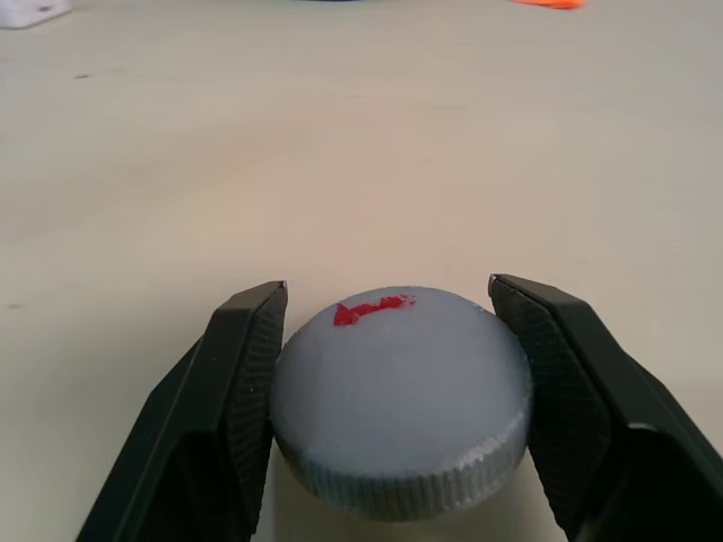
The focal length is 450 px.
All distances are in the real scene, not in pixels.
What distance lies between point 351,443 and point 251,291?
3.8 cm

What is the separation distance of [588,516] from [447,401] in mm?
24

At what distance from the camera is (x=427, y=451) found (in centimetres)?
6.3

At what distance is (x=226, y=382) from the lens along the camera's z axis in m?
0.062

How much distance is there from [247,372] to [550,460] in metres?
0.050

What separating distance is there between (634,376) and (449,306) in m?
0.034

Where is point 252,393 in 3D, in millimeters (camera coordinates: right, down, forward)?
(-16, 20, 70)

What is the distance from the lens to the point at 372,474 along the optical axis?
0.062 meters

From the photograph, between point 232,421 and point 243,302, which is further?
point 243,302

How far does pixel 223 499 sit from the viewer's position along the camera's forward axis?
61 millimetres

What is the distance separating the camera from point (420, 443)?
0.064m

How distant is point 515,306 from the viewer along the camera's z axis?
86 millimetres

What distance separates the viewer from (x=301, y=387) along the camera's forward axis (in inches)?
3.01

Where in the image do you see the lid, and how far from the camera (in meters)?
(401, 400), 0.069 meters

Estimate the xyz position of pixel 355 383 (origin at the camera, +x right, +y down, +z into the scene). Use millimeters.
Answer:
(0, 19, 73)

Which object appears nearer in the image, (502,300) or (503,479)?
(503,479)

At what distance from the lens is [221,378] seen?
63mm
